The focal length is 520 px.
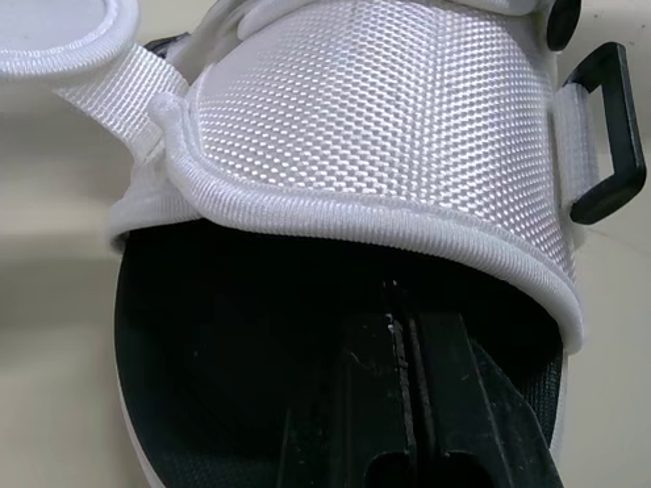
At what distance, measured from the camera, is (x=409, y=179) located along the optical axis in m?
0.079

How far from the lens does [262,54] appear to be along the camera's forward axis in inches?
4.06

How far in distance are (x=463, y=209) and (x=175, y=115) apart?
56 millimetres

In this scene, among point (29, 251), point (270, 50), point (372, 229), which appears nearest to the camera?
point (372, 229)

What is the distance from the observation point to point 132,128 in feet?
0.402

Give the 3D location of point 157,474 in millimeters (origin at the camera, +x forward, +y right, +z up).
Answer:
(88, -29, -39)

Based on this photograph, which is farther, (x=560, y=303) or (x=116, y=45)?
(x=116, y=45)

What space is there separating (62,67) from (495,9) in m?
0.090

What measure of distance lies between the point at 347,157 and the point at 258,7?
0.053 meters

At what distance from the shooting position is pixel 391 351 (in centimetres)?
6.9

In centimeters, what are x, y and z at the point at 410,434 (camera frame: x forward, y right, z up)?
(5.9, 1.0, -2.2)

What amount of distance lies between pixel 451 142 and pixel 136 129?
0.075m

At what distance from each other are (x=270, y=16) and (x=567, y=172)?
0.227ft

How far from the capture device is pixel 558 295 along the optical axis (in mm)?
84

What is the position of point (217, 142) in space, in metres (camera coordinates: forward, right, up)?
(0.089, -0.018, 0.017)

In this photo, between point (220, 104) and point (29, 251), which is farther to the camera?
point (29, 251)

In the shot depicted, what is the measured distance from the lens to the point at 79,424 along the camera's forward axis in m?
0.109

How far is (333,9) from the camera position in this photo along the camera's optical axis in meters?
0.103

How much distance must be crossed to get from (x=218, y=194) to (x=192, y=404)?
3.9cm

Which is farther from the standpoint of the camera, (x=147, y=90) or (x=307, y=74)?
(x=147, y=90)

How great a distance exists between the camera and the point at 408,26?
0.320 ft

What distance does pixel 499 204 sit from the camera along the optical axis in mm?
82

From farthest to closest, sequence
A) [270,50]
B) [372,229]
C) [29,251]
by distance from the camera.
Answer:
[29,251] → [270,50] → [372,229]
